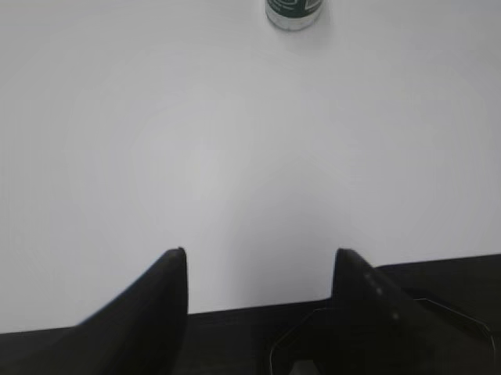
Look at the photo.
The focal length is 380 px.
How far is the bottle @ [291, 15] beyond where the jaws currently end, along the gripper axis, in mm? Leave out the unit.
304
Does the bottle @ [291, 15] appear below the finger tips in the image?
no
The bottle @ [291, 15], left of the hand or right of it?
right
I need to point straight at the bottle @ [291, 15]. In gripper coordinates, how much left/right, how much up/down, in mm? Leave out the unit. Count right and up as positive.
35, 85
